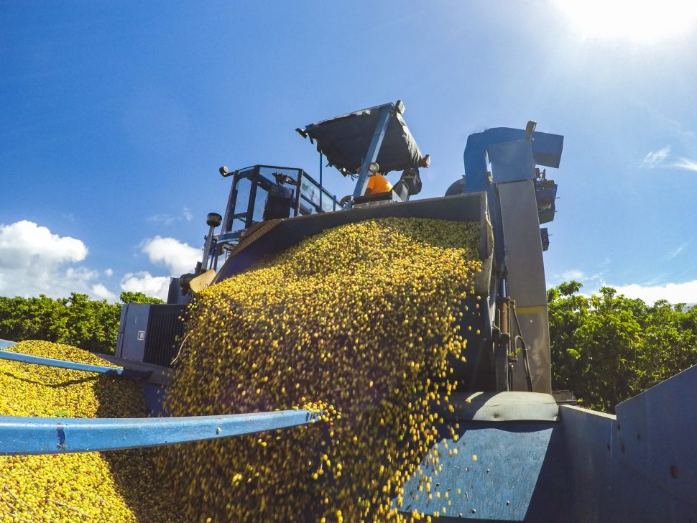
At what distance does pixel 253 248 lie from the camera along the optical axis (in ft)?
11.9

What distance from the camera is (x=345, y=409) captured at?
214 cm

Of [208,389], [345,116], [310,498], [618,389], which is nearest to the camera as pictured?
[310,498]

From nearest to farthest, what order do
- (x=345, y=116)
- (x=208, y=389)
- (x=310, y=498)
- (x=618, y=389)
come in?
(x=310, y=498)
(x=208, y=389)
(x=345, y=116)
(x=618, y=389)

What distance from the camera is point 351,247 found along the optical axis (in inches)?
119

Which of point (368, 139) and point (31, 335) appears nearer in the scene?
point (368, 139)

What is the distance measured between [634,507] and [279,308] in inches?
79.0

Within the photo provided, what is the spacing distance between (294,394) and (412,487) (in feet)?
2.57

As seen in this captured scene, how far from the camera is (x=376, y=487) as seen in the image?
202 cm

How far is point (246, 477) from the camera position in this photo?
6.85 ft

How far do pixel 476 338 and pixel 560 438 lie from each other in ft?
2.41

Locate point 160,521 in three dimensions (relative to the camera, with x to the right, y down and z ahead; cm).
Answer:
(-100, 139, 209)

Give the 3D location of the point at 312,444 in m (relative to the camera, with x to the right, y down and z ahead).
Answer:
(-0.19, 0.97, 2.07)

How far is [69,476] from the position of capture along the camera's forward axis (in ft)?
6.86

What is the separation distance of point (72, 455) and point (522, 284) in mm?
3785

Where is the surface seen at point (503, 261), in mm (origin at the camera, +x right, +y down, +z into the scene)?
(1612, -4, 4093)

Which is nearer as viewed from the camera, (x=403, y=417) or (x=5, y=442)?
(x=5, y=442)

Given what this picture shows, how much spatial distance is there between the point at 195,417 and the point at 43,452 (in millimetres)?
496

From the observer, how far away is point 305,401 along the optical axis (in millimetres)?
2139

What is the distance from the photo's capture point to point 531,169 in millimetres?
4205

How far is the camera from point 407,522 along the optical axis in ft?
6.54

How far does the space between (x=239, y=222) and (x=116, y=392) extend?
264cm

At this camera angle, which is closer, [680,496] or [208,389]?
[680,496]
